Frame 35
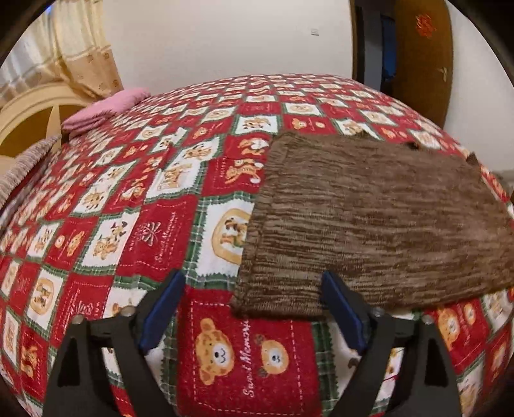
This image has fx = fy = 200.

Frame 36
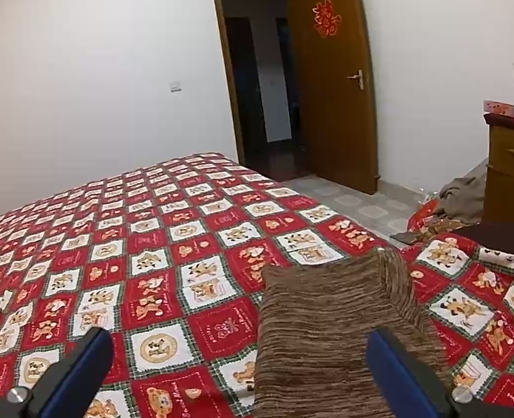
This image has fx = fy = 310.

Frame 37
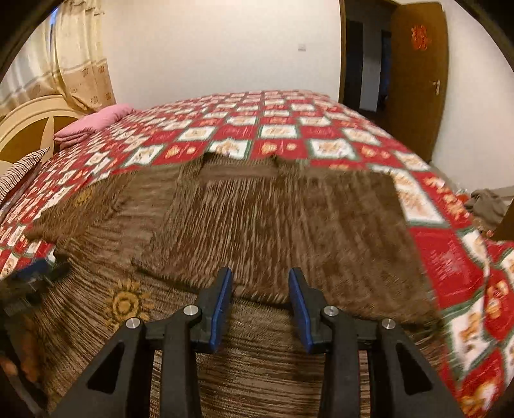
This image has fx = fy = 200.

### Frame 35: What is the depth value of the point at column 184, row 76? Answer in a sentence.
Along the camera's viewing axis, the point at column 184, row 76 is 162.0 centimetres out.

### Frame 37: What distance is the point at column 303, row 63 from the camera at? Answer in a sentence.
The camera depth at the point at column 303, row 63 is 156.0 centimetres.

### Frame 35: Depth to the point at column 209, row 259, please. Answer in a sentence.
The point at column 209, row 259 has a depth from the camera of 14.1 centimetres.

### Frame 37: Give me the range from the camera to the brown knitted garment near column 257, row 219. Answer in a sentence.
The brown knitted garment near column 257, row 219 sits 19.0 centimetres from the camera.

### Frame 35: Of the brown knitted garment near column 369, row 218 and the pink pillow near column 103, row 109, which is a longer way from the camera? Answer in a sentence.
Between the brown knitted garment near column 369, row 218 and the pink pillow near column 103, row 109, the one lying at greater depth is the pink pillow.

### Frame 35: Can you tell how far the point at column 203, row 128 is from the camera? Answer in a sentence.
Measured from the camera, the point at column 203, row 128 is 33.7 centimetres away.

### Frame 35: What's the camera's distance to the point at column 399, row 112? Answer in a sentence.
The point at column 399, row 112 appears at a camera distance of 36.9 centimetres.

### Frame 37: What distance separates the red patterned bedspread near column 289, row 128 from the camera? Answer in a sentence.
Along the camera's viewing axis, the red patterned bedspread near column 289, row 128 is 41.8 centimetres out.

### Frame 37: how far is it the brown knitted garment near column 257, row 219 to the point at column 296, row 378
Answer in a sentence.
Measured in 3D, the distance from the brown knitted garment near column 257, row 219 to the point at column 296, row 378 is 14.2 centimetres.

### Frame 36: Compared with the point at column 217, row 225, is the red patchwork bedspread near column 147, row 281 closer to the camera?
yes

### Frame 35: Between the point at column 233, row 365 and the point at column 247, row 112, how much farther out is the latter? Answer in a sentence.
From the viewpoint, the point at column 247, row 112 is farther than the point at column 233, row 365 by approximately 27.2 centimetres.

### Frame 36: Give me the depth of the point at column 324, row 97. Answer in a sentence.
The camera depth at the point at column 324, row 97 is 276.7 centimetres.

